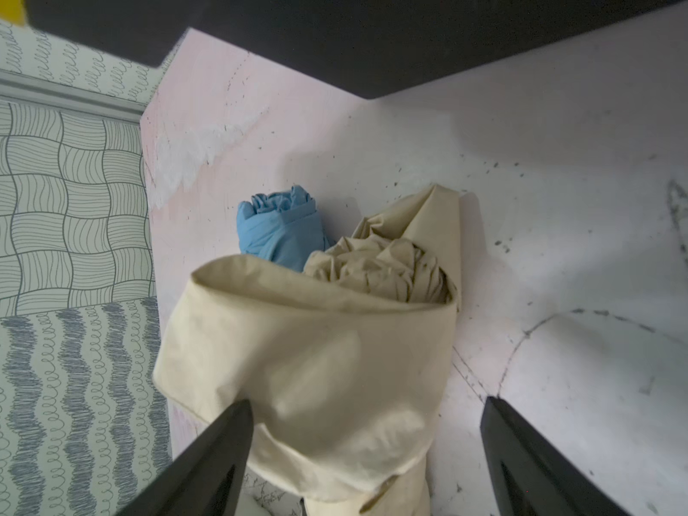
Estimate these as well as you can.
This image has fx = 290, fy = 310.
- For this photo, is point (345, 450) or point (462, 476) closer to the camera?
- Point (345, 450).
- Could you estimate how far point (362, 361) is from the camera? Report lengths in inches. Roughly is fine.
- Roughly 3 inches.
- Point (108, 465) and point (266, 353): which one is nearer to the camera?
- Point (266, 353).
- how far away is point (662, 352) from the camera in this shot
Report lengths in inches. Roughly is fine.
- Roughly 3 inches.
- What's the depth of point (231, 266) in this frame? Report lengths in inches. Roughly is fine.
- Roughly 4 inches.
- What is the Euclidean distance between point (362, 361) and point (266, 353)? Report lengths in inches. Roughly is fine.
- Roughly 1 inch.
